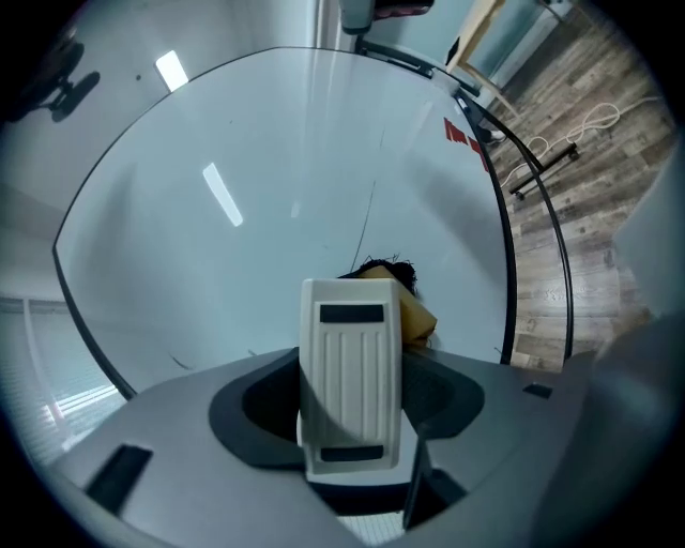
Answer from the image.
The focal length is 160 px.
In terms of distance to the camera, between the thin dark stroke seen at (360,242) and the eraser seen at (351,368) the larger belongs to the thin dark stroke.
The camera is separated from the whiteboard seen at (236,202) by 0.127m.
The spot at pixel (405,398) has a depth from the camera of 0.067m.
Between the spot at pixel (301,162) and the spot at pixel (439,356), the one lying at greater depth is the spot at pixel (301,162).
Looking through the camera, the spot at pixel (450,356) is about 0.060m away.
A straight line from the spot at pixel (405,398) to the thin dark stroke seen at (360,242) would be 0.115m long.
The spot at pixel (472,278) is at a depth of 0.151m.
Looking at the spot at pixel (267,402) and the spot at pixel (401,355), what sits nearer the lens is the spot at pixel (267,402).
